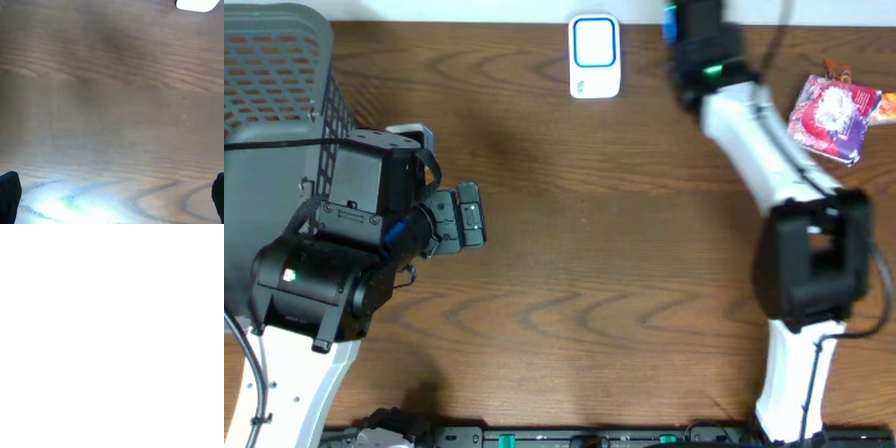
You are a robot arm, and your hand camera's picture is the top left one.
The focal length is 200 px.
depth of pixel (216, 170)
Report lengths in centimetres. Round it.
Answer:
39 cm
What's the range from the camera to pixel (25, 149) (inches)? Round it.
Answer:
14 in
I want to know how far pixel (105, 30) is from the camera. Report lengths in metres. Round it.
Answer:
0.41 m
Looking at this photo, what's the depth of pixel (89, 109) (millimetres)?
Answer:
381 mm
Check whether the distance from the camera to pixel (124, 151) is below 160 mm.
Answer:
No
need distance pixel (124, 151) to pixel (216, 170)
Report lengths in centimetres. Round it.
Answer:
19 cm
